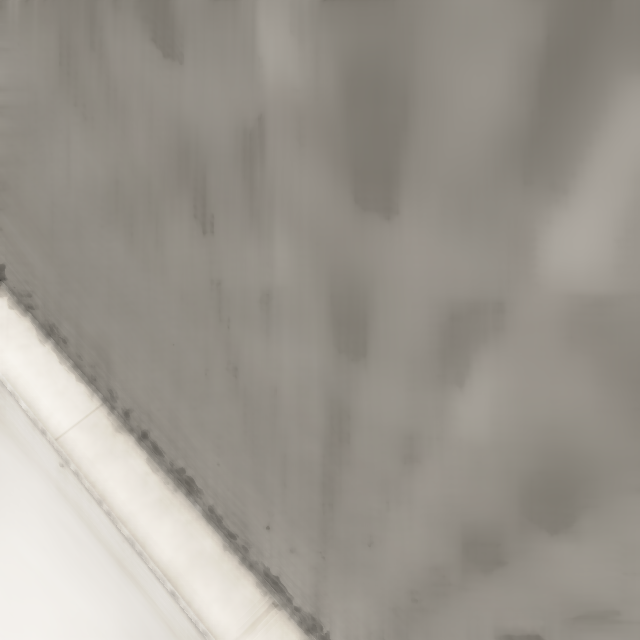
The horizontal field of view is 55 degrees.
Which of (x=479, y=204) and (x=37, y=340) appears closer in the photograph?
(x=479, y=204)

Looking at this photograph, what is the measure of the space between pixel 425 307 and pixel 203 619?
1.245 meters

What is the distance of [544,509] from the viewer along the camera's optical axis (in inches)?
6.54

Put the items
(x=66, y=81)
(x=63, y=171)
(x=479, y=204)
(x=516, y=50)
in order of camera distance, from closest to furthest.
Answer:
(x=516, y=50)
(x=479, y=204)
(x=66, y=81)
(x=63, y=171)

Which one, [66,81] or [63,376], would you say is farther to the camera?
[63,376]

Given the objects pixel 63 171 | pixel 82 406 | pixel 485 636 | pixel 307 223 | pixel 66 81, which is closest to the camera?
pixel 307 223

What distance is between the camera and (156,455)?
133.3 cm

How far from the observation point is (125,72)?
192mm

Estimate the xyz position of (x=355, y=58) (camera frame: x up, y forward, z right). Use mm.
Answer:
(48, 112, 7)

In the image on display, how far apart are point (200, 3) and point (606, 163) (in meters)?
0.098

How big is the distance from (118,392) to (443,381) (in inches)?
37.11

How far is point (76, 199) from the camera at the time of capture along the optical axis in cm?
35.5

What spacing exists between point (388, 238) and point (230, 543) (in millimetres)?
1257

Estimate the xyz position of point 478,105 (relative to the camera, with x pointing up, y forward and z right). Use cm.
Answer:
(3.4, 9.8, 2.5)

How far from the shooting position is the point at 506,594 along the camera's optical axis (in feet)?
0.755

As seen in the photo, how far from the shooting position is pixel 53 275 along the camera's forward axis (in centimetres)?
67.5

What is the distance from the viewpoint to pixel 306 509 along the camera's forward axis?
0.423 m

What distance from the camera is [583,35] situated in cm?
7.9

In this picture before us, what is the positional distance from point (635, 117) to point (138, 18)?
135mm

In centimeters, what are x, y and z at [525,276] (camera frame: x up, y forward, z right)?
(0.8, 11.5, 3.9)

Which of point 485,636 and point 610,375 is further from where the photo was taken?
point 485,636

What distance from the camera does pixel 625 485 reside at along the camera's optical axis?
0.132m

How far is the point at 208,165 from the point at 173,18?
1.84 inches
